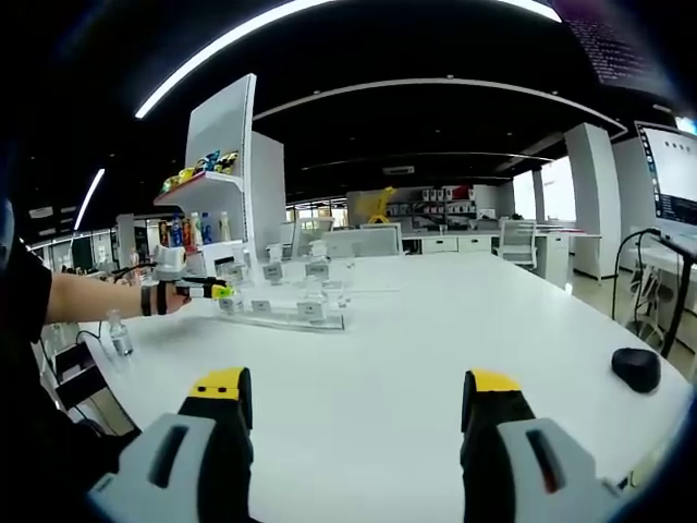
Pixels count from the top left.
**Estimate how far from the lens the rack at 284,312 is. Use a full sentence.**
The z-distance from the camera to the rack at 284,312 is 42.7 centimeters.

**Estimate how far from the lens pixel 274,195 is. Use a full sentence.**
The z-distance from the camera to pixel 274,195 is 350.6 centimeters.

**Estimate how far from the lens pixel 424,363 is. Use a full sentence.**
The z-distance from the camera to pixel 424,363 is 27.9 centimeters.

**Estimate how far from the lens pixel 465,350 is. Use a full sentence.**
The z-distance from the camera to pixel 465,350 is 29.1 centimeters.

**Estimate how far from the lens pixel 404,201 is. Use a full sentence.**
The z-distance from the camera to pixel 404,201 is 589.6 centimeters.

